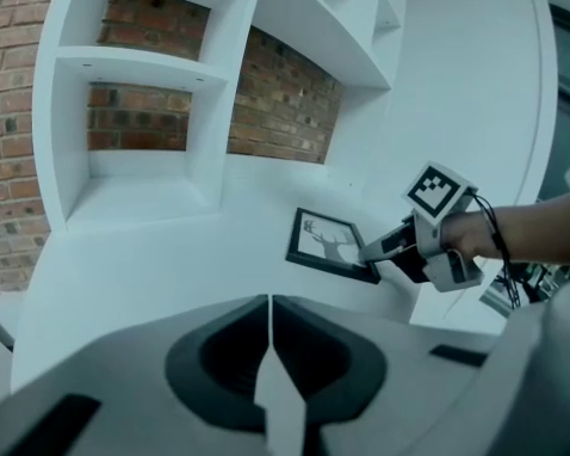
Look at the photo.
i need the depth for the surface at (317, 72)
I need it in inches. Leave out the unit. 26.3
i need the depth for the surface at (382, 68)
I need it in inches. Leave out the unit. 18.7
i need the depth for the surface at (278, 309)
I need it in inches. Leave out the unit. 4.2
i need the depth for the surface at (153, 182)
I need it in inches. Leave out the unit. 14.3
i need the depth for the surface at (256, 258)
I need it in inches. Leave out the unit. 10.2
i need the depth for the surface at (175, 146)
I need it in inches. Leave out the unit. 18.4
